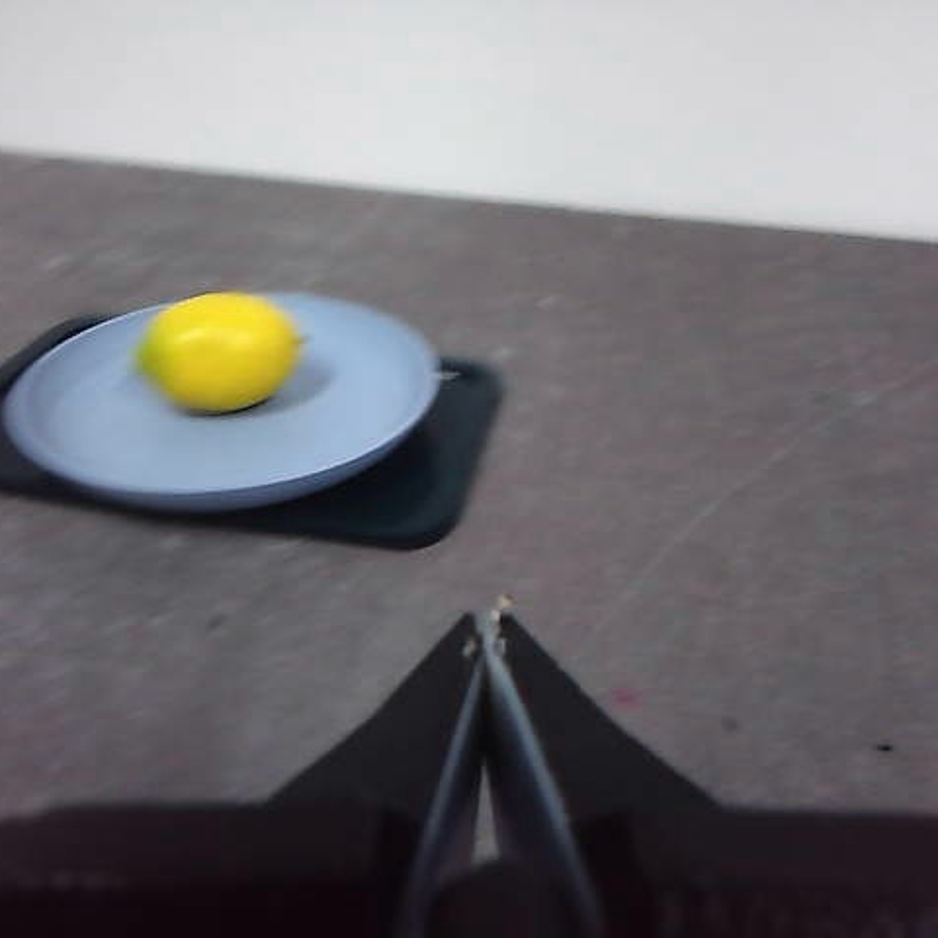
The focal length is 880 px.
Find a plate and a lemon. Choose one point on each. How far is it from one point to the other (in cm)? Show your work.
Plate: at (86, 419), depth ≈ 43.4 cm
Lemon: at (217, 352), depth ≈ 41.3 cm
Offset in the image plane ≈ 7.6 cm
Depth offset = 43.4 - 41.3 = 2.1 cm
Distance = √(offset in the image plane² + depth offset²) = √(7.6² + 2.1²) = 7.9 cm
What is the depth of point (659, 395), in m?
0.498
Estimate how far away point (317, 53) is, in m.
0.721
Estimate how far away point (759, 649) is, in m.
0.340
